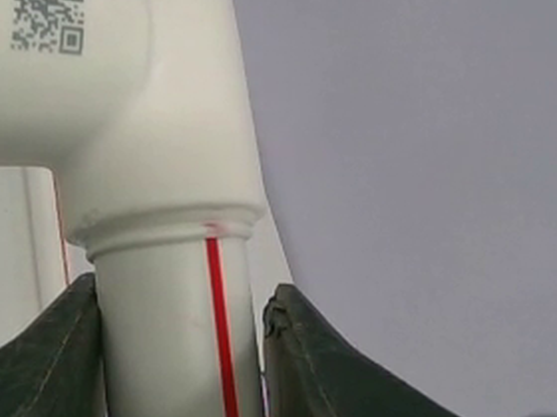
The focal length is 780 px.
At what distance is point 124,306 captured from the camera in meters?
0.122

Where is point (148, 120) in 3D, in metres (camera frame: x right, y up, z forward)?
(-0.020, 0.013, 0.116)

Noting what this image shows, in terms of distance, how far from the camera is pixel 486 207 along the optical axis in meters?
0.569

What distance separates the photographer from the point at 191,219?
0.119m

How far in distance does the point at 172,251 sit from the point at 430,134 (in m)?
0.487

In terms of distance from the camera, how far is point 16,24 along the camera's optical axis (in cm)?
10.1

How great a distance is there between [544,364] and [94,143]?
51.0 centimetres

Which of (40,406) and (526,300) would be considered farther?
(526,300)

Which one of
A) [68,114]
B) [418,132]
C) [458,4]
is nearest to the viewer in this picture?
[68,114]

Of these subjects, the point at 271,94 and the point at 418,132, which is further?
the point at 271,94

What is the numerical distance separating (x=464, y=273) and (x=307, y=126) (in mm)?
178

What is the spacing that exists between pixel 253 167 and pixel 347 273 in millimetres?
549

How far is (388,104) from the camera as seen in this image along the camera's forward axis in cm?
60.4

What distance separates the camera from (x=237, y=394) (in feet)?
0.395

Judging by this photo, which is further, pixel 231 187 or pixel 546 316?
pixel 546 316

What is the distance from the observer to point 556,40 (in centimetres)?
51.1

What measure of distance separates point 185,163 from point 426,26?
1.590 ft

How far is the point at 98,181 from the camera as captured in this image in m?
0.116

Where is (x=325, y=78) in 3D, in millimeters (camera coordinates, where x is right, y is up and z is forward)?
(37, 106, 641)

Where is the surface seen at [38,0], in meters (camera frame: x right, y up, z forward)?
(-0.033, 0.028, 0.103)

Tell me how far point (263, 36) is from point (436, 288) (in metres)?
0.258

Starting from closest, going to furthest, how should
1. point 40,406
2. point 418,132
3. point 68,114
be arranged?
point 40,406 → point 68,114 → point 418,132

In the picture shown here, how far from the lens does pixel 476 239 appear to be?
57.9cm
